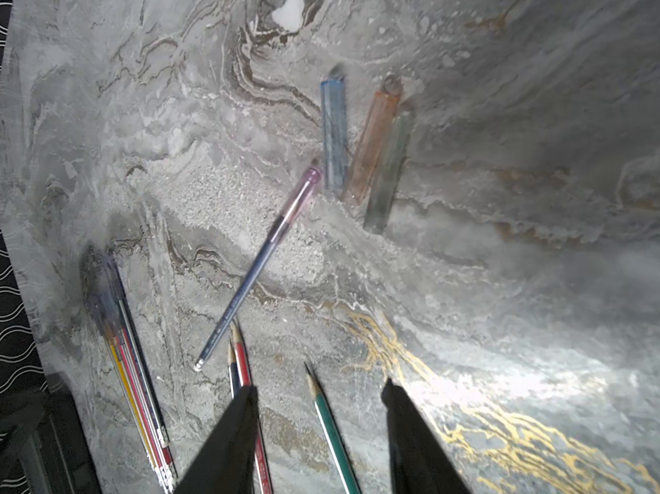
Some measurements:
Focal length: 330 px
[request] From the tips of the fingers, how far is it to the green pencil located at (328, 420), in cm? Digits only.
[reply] 11.1
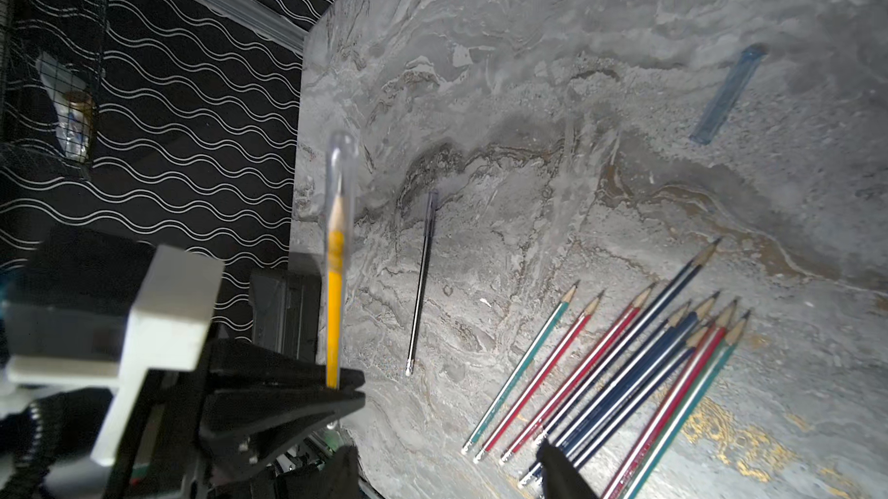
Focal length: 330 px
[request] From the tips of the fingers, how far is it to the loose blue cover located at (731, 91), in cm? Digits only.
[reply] 24.6
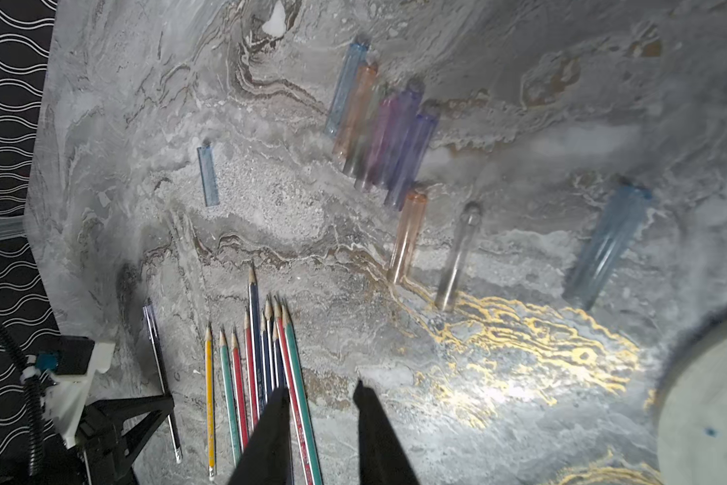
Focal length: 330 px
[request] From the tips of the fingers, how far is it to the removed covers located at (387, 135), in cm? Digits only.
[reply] 12.8
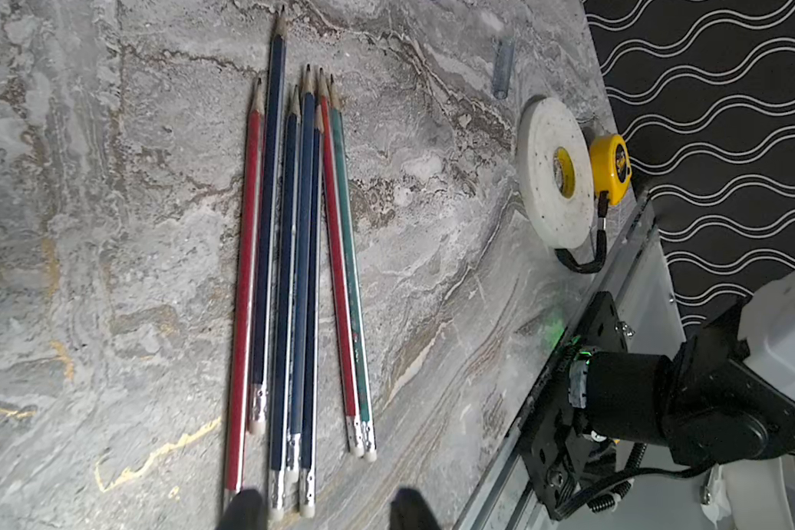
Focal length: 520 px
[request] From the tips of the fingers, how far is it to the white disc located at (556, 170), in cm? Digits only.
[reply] 41.4
